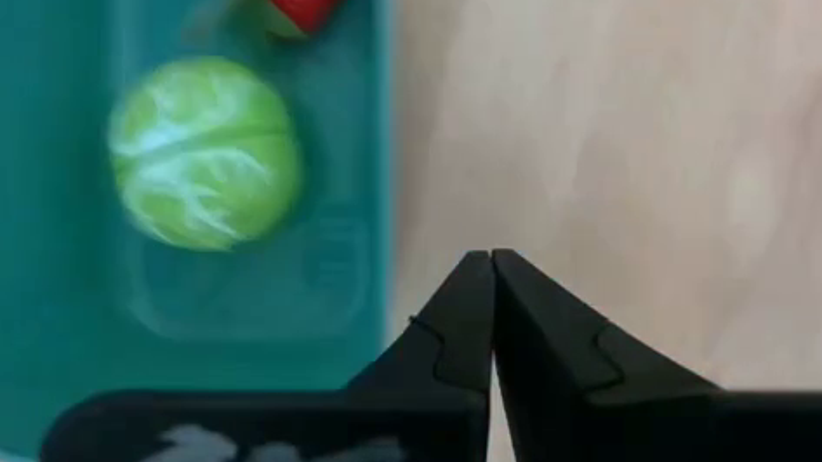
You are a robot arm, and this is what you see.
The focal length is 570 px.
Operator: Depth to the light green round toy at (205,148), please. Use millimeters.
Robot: It's roughly 145 mm from the lens.
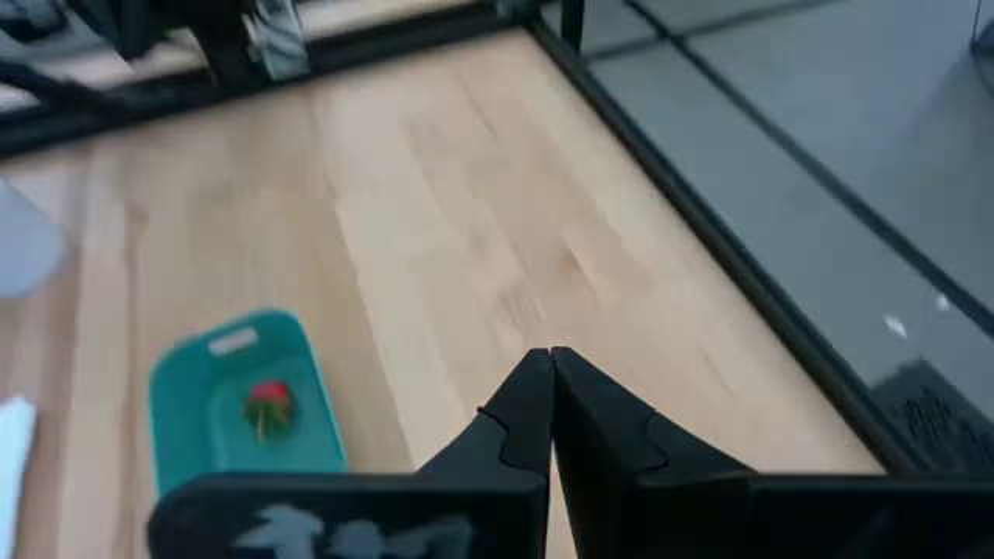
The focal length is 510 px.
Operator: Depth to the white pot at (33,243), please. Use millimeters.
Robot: It's roughly 454 mm from the lens.
